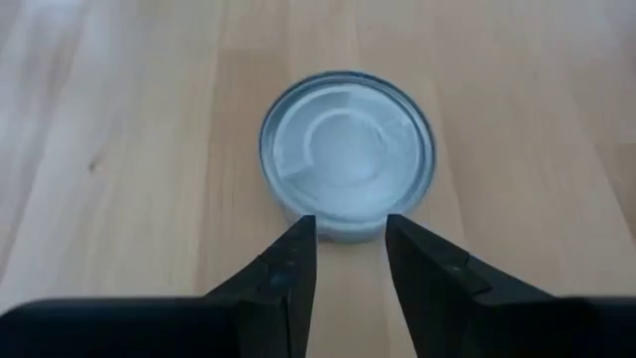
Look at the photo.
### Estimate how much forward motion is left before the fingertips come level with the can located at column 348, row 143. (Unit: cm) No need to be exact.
About 6 cm.

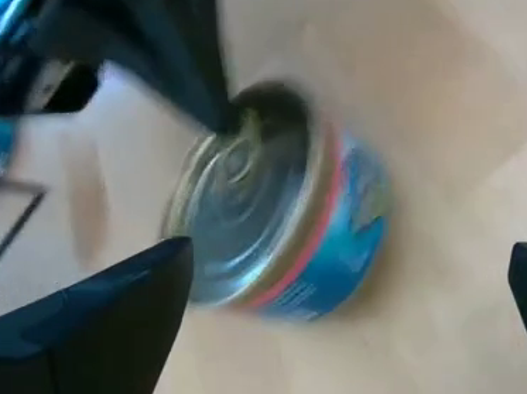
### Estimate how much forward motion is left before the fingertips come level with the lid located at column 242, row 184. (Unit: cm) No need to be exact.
About 6 cm.

